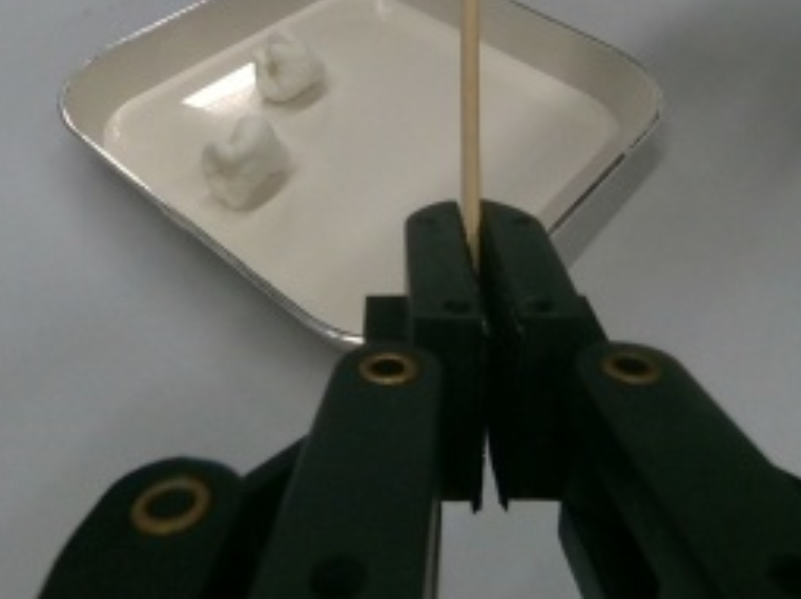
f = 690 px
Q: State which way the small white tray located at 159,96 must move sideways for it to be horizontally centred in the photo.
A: right
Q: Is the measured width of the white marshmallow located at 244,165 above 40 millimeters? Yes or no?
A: no
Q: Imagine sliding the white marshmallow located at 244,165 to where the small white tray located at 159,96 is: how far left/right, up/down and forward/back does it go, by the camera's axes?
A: left 38 millimeters, up 27 millimeters and forward 42 millimeters
